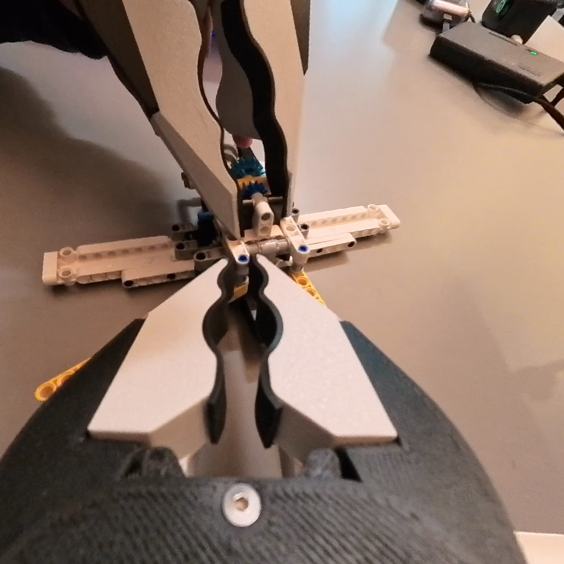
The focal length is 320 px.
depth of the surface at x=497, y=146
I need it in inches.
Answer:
Roughly 13.5in from the viewpoint.
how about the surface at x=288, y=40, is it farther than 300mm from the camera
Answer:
No.
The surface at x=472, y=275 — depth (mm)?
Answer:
The surface at x=472, y=275 sits about 248mm away.
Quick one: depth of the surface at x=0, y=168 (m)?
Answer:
It's 0.199m away.
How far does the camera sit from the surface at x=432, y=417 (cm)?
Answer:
7.2cm, roughly.
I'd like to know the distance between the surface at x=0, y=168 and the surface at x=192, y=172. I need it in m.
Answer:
I get 0.172m.
